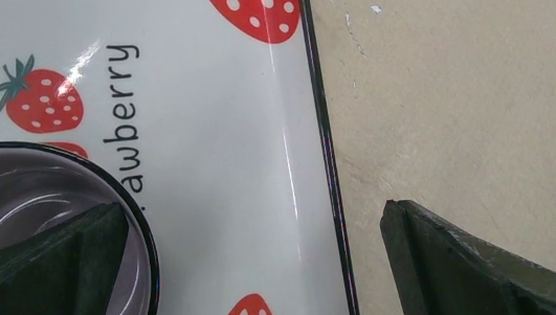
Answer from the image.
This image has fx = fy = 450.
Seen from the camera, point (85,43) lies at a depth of 23 cm.
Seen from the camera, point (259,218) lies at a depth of 24 cm.
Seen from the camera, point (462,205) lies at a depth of 27 cm.
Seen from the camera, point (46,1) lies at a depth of 23 cm.
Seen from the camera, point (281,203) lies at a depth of 24 cm.
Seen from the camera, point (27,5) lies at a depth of 22 cm.
